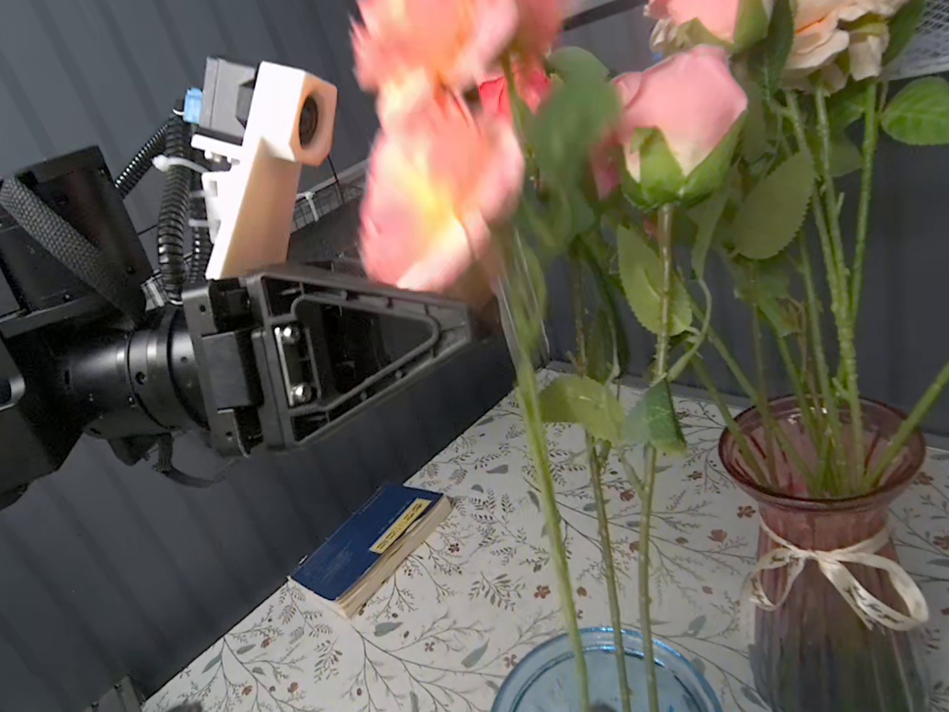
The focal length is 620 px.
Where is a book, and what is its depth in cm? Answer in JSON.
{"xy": [364, 551], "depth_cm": 75.9}
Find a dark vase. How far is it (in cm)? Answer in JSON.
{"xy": [842, 682], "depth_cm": 38.4}
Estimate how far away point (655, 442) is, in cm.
23.4
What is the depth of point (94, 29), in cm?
62.5
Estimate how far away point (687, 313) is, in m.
0.268
